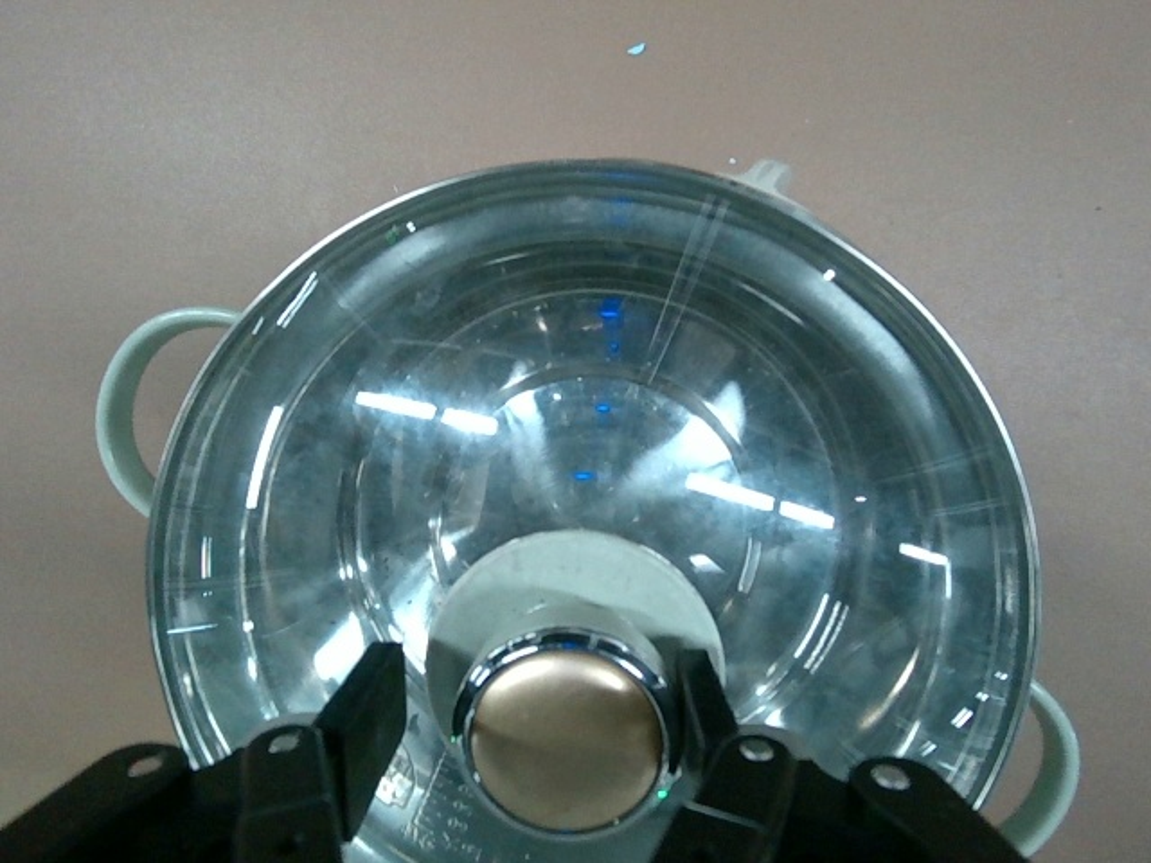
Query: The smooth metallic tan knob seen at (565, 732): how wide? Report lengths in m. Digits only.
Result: 0.037
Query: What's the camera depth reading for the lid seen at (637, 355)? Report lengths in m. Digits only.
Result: 0.261
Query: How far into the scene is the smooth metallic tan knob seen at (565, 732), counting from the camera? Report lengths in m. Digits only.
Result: 0.132
